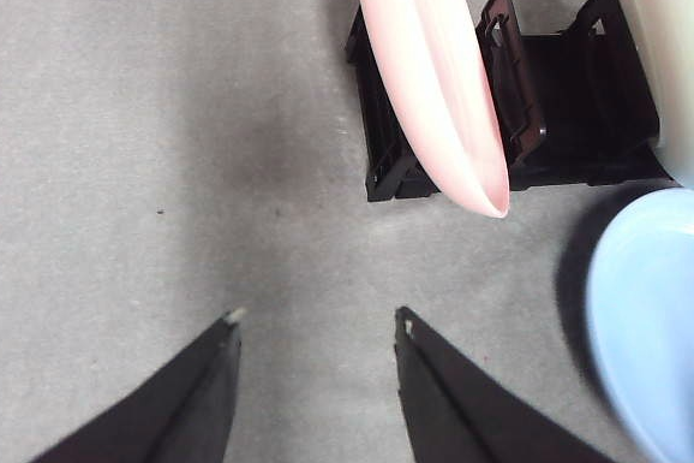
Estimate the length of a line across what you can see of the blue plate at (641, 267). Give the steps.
Real size ≈ 15.1 cm
Edge pixels: (639, 199), (639, 444)
Apparent size = 444 - 199 = 245 px
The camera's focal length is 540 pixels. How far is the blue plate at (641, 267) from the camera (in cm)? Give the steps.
Distance = focal length · real size / apparent size = 540 · 15.1 / 245 = 33.3 cm
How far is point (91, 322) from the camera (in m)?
0.317
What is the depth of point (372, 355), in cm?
33.0
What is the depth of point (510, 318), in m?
0.350
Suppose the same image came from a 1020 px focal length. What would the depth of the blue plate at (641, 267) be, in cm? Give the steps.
Distance = focal length · real size / apparent size = 1020 · 15.1 / 245 = 62.9 cm
